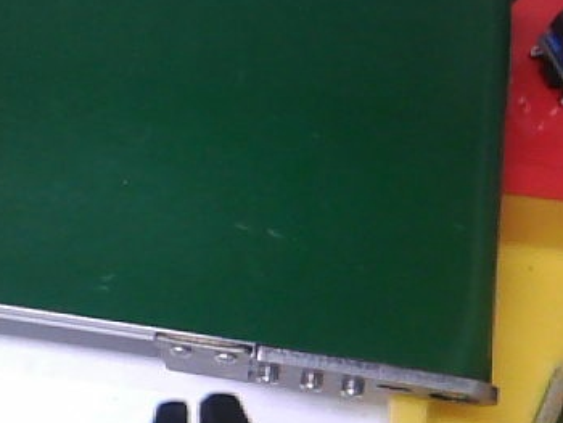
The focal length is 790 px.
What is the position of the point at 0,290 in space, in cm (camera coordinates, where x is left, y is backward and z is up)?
(9.5, -25.9, -2.7)

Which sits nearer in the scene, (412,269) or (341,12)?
(412,269)

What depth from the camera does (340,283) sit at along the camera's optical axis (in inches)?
10.62

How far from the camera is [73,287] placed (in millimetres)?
261

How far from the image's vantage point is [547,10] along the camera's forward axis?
392mm

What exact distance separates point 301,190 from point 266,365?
62 mm

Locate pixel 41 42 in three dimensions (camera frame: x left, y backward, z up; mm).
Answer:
(89, -289, 63)

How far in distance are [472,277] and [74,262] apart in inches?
5.28

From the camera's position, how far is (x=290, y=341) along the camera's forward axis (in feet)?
0.859

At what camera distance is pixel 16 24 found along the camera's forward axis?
290mm

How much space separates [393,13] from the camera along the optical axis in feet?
0.995

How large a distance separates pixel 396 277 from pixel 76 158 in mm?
118

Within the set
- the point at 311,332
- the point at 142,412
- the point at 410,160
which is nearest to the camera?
the point at 311,332

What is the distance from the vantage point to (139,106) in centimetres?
28.4

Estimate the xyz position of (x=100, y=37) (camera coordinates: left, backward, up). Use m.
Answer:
(0.067, -0.291, 0.064)

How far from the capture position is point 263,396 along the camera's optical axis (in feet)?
1.064

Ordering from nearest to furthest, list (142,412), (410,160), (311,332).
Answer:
(311,332) → (410,160) → (142,412)

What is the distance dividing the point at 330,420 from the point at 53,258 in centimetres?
13.3

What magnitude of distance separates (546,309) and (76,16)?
0.731 feet

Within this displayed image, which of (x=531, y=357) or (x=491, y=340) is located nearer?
(x=491, y=340)

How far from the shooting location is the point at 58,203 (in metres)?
0.270

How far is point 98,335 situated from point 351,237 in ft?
0.305

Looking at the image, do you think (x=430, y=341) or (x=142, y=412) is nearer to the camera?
(x=430, y=341)
